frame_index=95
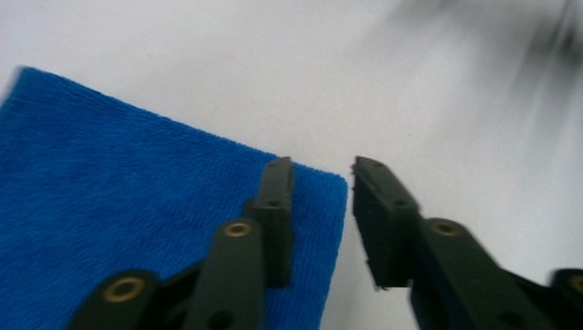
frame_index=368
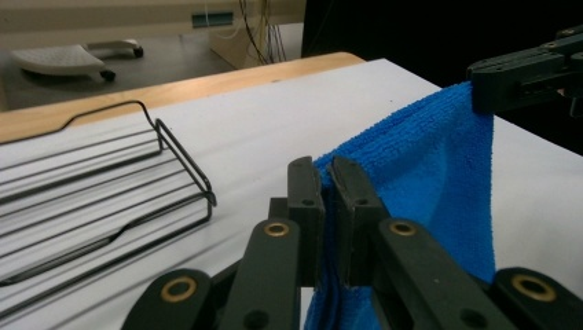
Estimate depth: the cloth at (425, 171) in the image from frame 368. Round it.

6 inches.

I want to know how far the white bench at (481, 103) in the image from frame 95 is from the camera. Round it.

7 inches.

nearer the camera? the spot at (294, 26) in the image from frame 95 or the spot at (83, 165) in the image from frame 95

The spot at (83, 165) in the image from frame 95.

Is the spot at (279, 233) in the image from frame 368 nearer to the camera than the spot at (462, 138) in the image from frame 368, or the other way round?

The spot at (279, 233) in the image from frame 368.

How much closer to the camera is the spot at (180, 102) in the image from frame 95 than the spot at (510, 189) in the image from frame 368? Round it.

8 inches.

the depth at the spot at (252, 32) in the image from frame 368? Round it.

61 inches.

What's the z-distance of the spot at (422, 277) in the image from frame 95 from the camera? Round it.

3 inches.

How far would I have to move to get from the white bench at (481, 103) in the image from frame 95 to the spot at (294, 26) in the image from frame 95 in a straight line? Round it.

5 inches.

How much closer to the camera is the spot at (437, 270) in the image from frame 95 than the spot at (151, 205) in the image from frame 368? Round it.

8 inches.

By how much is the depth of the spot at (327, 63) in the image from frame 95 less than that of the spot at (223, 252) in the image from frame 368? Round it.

2 inches.

